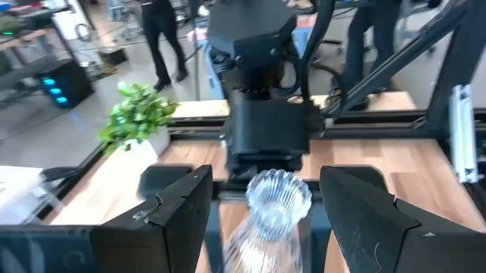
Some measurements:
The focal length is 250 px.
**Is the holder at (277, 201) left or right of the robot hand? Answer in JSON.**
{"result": "right"}

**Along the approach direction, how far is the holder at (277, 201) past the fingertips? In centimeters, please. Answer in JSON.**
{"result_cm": 4.0}

